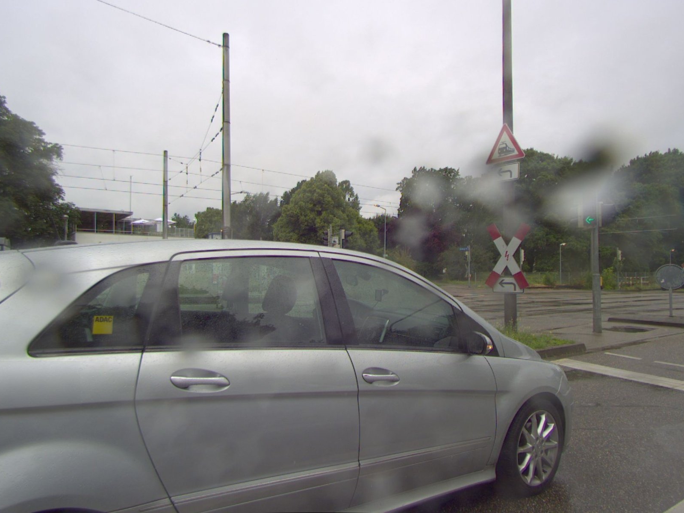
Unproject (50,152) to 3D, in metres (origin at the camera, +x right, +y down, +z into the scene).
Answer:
(-36.59, -12.46, 50.81)

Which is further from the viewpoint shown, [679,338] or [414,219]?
[414,219]

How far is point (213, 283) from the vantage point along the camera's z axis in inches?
74.4

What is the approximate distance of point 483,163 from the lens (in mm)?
8789

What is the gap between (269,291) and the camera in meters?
2.12

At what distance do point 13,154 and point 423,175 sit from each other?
6261 centimetres

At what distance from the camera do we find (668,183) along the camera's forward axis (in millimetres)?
72676

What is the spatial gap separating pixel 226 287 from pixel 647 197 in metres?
79.1

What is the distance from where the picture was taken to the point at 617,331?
9501 mm

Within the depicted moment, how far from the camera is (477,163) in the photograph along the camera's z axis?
346 inches

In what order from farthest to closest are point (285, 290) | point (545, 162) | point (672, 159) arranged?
1. point (672, 159)
2. point (545, 162)
3. point (285, 290)

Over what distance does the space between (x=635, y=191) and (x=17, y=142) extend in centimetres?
7977

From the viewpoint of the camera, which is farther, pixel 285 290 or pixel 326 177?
pixel 326 177

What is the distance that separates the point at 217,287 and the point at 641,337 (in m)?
9.58

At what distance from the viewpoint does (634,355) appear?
7.03 metres

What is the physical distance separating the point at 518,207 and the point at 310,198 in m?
29.0

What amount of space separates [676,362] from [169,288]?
24.9 ft

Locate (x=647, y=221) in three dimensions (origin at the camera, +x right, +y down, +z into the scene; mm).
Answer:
(42858, -4739, 61893)

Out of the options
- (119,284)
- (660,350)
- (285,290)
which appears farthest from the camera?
(660,350)

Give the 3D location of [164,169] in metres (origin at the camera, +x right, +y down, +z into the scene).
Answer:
(-12.18, -5.72, 28.17)

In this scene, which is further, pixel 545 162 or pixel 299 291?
pixel 545 162

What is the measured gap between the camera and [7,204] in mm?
35916

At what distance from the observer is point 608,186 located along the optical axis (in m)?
60.2
